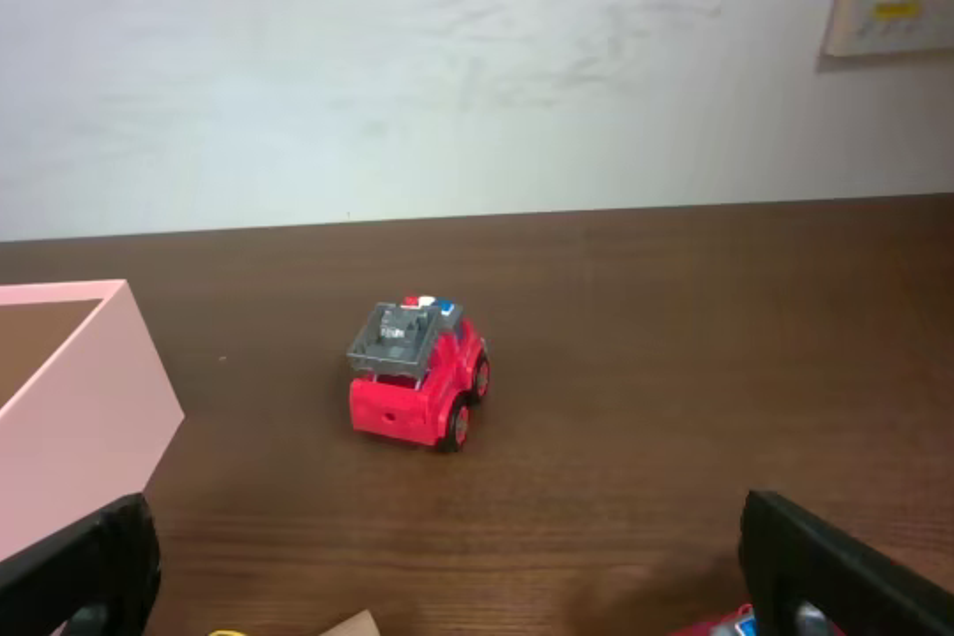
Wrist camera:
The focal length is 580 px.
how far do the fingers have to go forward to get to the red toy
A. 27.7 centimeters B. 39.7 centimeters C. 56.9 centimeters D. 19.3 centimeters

D

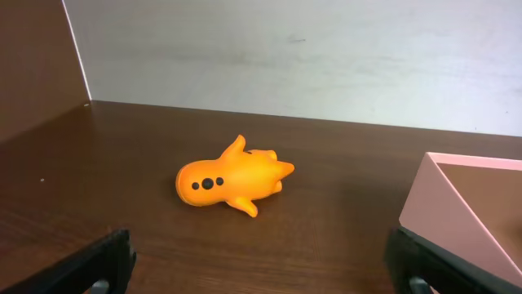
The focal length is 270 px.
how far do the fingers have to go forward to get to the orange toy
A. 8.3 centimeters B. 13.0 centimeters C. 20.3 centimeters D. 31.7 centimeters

C

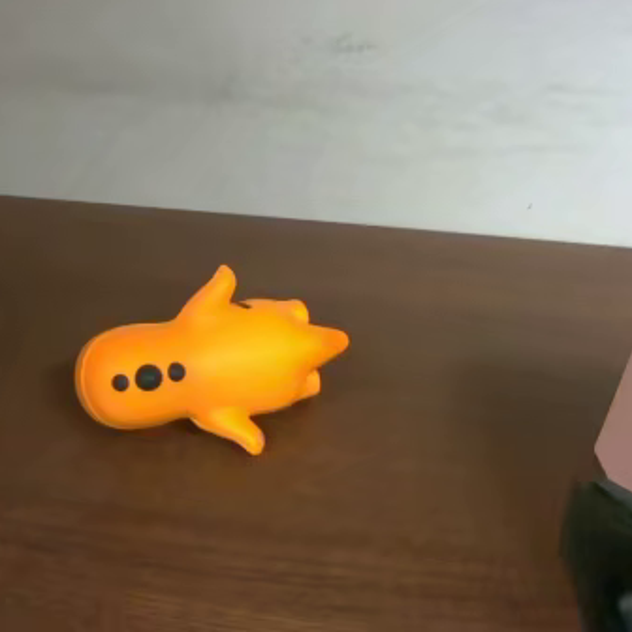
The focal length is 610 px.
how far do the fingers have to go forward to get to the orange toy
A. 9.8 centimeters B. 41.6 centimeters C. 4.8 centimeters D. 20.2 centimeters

D

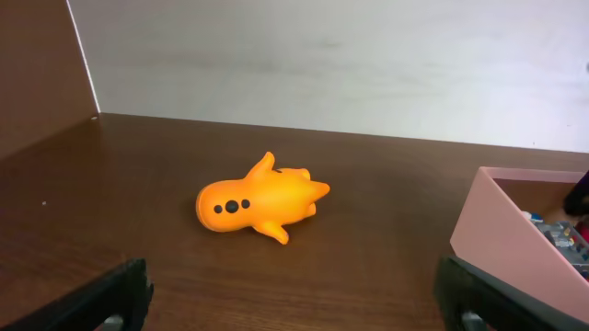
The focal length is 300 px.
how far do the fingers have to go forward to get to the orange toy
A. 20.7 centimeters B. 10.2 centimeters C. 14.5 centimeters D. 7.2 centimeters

A

